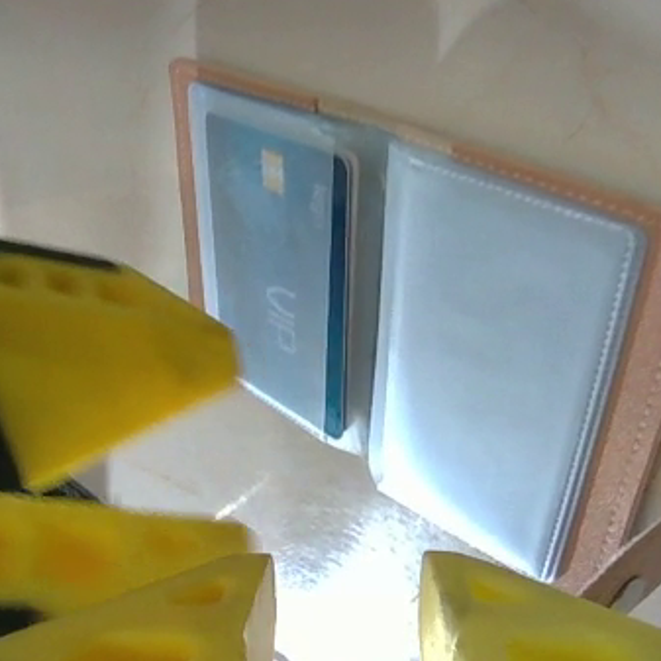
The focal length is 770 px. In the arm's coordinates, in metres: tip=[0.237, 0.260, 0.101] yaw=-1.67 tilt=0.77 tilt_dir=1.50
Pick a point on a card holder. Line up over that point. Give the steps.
Card holder: at (526, 305)
Spot straight below the gripper: (649, 348)
Gap right in the picture ≈ -0.025 m
Gap up in the picture ≈ 0.001 m
Picture right, in the arm's axes = (cos(yaw), sin(yaw)) = (cos(-1.67), sin(-1.67)) = (-0.099, -0.995)
Picture up, in the arm's axes = (-sin(yaw), cos(yaw)) = (0.995, -0.099)
Move = gap right × picture right + gap up × picture up = -0.025 × (-0.099, -0.995) + 0.001 × (0.995, -0.099) = (0.003, 0.025) m
New position = tip + move = (0.237, 0.260) + (0.003, 0.025) = (0.240, 0.285) m
Distance to move = √(0.003² + 0.025²) = 0.025 m
Lined up to begin with (within 0.02 m)? 0.025 ≥ 0.02, so no
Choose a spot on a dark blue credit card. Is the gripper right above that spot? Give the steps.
Dark blue credit card: at (277, 189)
Spot straight below the gripper: (649, 348)
Gap right in the picture ≈ -0.105 m
Gap up in the picture ≈ 0.007 m
Picture right, in the arm's axes = (cos(yaw), sin(yaw)) = (cos(-1.67), sin(-1.67)) = (-0.099, -0.995)
Picture up, in the arm's axes = (-sin(yaw), cos(yaw)) = (0.995, -0.099)
Move = gap right × picture right + gap up × picture up = -0.105 × (-0.099, -0.995) + 0.007 × (0.995, -0.099) = (0.017, 0.104) m
New position = tip + move = (0.237, 0.260) + (0.017, 0.104) = (0.254, 0.364) m
Distance to move = √(0.017² + 0.104²) = 0.105 m
Lined up (within 0.02 m)? 0.105 ≥ 0.02, so no
